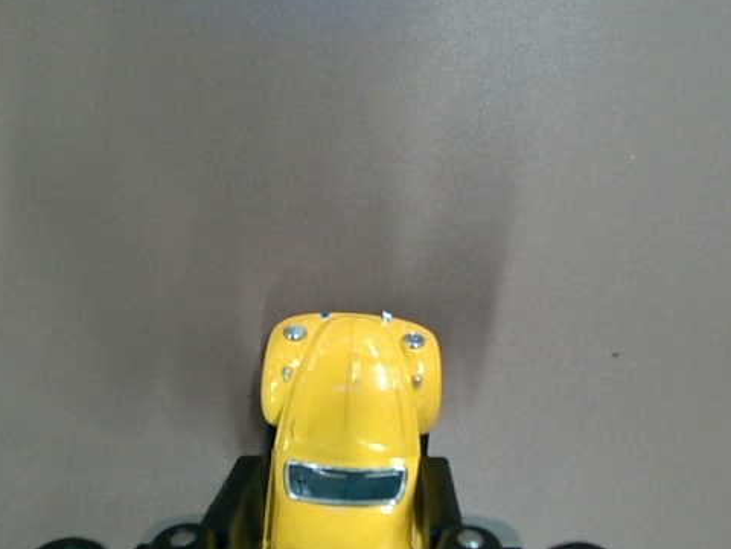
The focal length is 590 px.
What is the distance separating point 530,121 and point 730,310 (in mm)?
83

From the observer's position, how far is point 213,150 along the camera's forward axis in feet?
0.534

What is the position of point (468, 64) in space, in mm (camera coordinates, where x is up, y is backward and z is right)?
(59, -164, 29)

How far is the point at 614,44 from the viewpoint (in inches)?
6.49

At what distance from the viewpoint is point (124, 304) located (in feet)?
0.542

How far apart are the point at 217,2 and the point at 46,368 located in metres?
0.111

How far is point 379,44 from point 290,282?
0.070 meters

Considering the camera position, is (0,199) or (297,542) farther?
(0,199)

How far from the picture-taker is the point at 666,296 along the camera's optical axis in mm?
172

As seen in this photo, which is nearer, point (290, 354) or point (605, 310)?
point (290, 354)

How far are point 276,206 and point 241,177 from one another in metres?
0.012

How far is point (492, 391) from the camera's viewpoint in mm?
172

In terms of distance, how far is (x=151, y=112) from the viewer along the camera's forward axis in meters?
0.161

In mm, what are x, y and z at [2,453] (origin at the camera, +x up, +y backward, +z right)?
(-50, -167, -102)

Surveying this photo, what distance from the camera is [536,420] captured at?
17.3 cm

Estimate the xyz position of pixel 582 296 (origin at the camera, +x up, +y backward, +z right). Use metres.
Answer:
(-0.006, -0.171, 0.064)

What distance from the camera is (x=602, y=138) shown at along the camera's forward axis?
0.547ft

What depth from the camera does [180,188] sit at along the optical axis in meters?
0.163

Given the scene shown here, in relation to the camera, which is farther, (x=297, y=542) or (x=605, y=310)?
(x=605, y=310)

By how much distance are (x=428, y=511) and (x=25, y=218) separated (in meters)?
0.130

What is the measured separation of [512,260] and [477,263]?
0.034 feet
